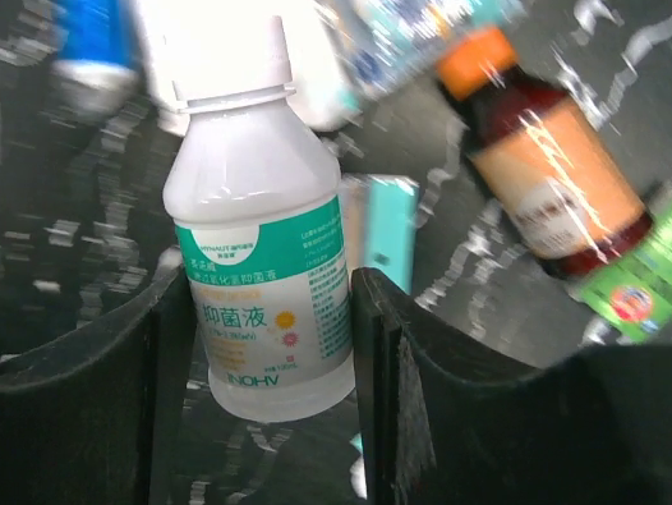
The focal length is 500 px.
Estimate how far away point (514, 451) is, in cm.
4.7
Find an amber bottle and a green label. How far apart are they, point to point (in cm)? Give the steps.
Amber bottle: at (579, 216), depth ≈ 18.2 cm
Green label: at (641, 290), depth ≈ 20.1 cm
Gap across the image ≈ 4.7 cm
Depth gap = 20.1 − 18.2 = 1.9 cm
Straight-line distance = √(gap across the image² + depth gap²) = √(4.7² + 1.9²) = 5.1 cm
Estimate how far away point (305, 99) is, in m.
0.228
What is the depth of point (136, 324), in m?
0.095
